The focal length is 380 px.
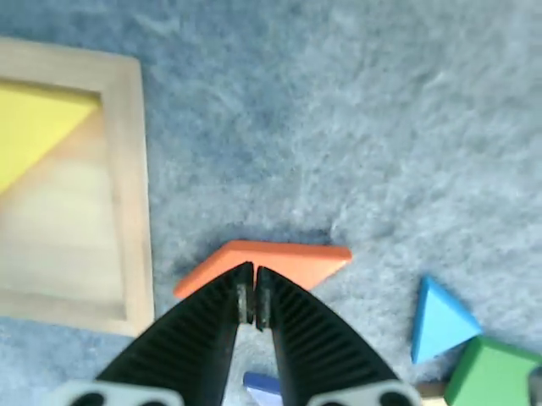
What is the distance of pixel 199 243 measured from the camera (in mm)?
154

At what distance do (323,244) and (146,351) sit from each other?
8.2 cm

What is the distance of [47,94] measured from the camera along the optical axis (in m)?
0.117

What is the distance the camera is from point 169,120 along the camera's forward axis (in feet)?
0.419

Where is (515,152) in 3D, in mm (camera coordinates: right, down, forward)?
(76, -17, 125)

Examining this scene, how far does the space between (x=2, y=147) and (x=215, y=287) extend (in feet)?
0.285

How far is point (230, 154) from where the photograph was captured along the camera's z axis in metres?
0.132

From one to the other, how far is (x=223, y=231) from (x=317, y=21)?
0.268 ft

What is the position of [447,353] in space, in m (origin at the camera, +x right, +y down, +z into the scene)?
(0.077, 0.069, 0.177)

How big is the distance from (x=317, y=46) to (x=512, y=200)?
0.282 feet

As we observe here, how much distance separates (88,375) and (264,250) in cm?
13.6

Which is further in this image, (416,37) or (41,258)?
(41,258)

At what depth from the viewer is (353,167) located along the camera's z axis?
13.2 cm

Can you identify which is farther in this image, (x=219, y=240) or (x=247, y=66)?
(x=219, y=240)

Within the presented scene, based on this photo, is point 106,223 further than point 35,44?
Yes

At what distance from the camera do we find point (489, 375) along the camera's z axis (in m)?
0.167

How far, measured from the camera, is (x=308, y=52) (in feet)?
0.372

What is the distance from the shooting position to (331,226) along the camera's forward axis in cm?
14.5

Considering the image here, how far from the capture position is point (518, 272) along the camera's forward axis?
15.0 cm

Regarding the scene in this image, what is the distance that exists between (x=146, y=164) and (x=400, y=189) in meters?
0.090

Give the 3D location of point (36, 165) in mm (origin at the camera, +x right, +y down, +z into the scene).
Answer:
(-88, -14, 138)
